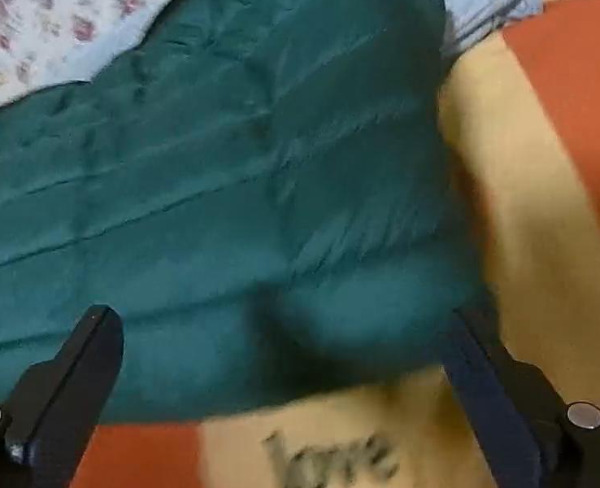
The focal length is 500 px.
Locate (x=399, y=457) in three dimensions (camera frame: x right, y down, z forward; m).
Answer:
(0.040, 0.085, 0.184)

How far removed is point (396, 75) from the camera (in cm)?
19.2

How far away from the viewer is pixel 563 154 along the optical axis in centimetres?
22.5

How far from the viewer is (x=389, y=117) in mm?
184

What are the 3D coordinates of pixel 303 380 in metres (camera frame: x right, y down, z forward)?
(0.002, 0.052, 0.185)

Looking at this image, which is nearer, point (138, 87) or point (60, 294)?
point (60, 294)

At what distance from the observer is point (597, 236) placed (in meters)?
0.194

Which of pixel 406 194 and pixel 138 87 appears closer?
pixel 406 194

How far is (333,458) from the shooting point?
0.641 feet

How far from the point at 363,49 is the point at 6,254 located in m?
0.203

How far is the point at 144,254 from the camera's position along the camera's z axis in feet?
0.649

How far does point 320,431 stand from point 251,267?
0.260 ft

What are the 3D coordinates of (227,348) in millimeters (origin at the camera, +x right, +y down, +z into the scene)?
(-27, 40, 185)

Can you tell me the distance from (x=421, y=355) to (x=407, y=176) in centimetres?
6.3

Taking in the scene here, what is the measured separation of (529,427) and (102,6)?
493mm

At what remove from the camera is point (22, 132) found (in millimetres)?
304

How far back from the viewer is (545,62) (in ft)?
0.886

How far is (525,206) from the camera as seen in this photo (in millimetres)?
220

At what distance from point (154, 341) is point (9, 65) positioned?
0.464 meters

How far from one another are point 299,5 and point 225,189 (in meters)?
0.107

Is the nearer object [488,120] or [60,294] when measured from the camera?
[60,294]
